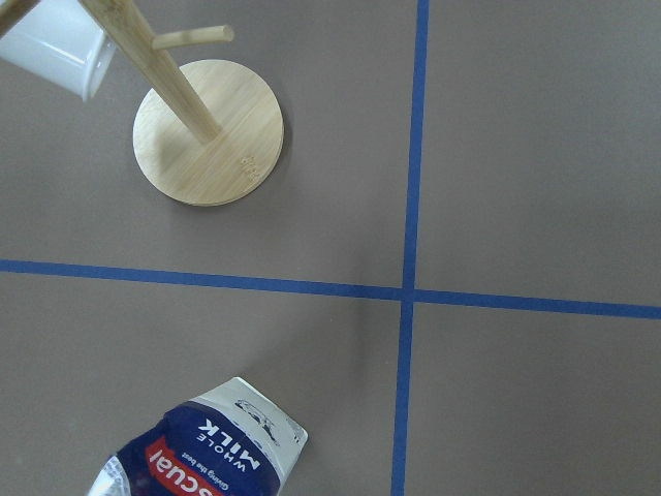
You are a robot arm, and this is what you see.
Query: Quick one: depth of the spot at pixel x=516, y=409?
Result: About 37cm.
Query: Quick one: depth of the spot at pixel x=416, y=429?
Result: About 37cm.
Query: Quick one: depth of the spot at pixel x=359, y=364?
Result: About 38cm.
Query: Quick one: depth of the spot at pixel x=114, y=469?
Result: About 19cm.
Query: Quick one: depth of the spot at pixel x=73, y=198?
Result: About 42cm.
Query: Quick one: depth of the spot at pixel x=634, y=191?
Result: About 39cm.
